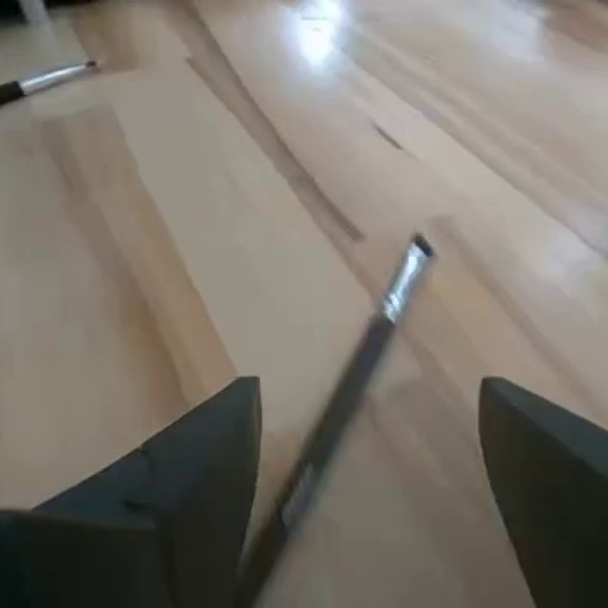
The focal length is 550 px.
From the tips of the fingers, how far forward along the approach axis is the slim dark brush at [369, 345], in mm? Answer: 32
